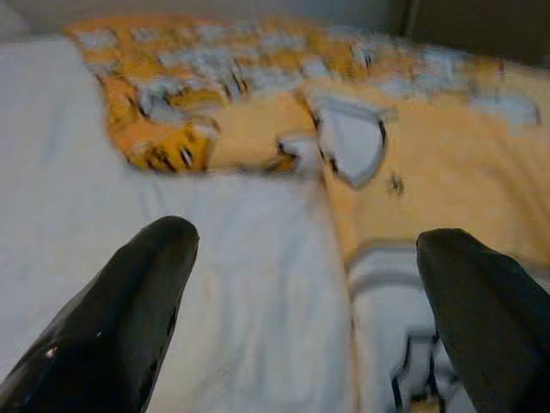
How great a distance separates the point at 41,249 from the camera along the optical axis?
31.2 cm

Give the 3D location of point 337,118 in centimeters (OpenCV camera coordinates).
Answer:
(6.6, -10.4, 40.1)

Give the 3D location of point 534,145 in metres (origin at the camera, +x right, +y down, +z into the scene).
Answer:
(0.277, -0.069, 0.379)

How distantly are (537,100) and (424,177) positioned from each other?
40.4 cm

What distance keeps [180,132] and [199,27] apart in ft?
2.62

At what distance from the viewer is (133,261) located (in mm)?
73

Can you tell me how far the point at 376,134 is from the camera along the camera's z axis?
387mm

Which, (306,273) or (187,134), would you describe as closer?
(306,273)

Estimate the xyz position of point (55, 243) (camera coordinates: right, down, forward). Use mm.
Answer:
(-206, 31, 319)

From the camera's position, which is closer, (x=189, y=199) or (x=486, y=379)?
(x=486, y=379)

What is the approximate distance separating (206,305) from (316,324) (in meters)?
0.09

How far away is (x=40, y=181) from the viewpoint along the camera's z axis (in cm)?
39.9

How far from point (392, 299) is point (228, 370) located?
132 mm

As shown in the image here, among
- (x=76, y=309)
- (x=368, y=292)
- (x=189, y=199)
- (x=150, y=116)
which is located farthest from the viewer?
(x=150, y=116)

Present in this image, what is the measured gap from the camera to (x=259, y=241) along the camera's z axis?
319 mm

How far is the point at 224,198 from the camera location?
37.0 cm

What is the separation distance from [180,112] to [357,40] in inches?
25.28

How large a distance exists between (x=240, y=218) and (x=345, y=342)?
150 millimetres

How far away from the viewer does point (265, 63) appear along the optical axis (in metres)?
0.76

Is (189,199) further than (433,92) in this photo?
No

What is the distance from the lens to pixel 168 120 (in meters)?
0.50

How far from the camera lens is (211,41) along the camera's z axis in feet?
3.06

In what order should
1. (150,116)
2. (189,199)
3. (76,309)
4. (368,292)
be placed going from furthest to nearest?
(150,116) → (189,199) → (368,292) → (76,309)
